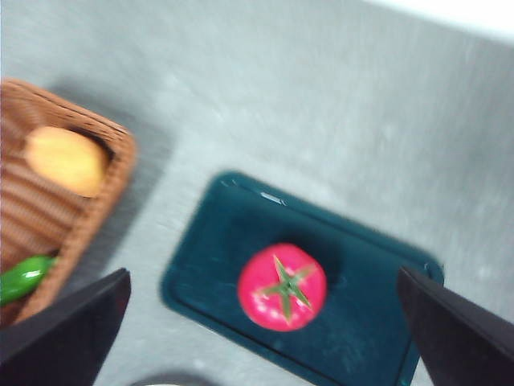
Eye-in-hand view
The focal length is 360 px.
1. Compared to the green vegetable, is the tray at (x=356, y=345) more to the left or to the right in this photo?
right
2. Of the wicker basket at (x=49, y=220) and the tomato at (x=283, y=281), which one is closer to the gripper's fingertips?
the tomato
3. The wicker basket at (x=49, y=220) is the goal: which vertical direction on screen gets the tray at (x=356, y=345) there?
up
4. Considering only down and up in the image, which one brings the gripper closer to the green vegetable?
down
